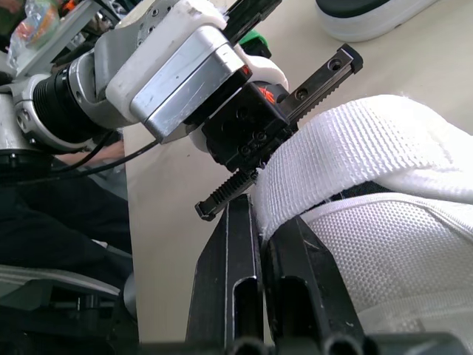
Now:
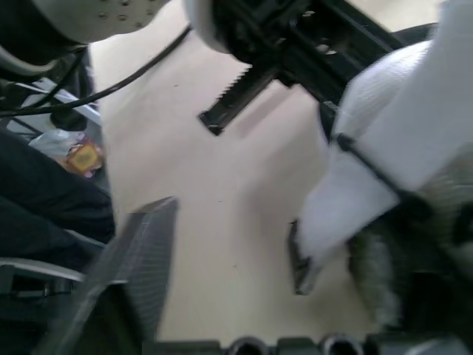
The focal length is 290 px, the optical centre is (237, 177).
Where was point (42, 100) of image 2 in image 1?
[82, 161]
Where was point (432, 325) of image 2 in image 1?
on the gripper
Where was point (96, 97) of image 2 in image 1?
[124, 159]
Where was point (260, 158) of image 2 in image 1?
hidden
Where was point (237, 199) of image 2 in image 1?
hidden
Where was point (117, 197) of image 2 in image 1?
[137, 251]
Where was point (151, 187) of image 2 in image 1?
[163, 247]
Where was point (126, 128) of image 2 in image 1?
[147, 188]
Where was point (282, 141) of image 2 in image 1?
hidden
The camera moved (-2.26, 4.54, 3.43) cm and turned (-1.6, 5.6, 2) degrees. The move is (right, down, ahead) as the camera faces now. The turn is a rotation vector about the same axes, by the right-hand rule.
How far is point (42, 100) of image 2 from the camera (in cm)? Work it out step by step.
Same point in image 1: (82, 161)
Lens distortion: small
Without the rotation = (82, 161) rotated by (1.6, -5.6, -2) degrees = (42, 158)
Disparity in y = 158 - 100 = 58 px
Pixels from centre = 158 - 177 = -19 px
Depth = (focal length · move down - pixels from centre · move ahead) / disparity = (290 · 4.54 - (-19) · 3.43) / 58 = (1316.6 - (-65.17)) / 58 = 1381.77 / 58 = 23.8 cm
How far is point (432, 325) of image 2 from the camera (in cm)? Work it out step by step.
Same point in image 1: it moves with the camera, so can't triangulate
Estimated depth ≈ 6.7 cm
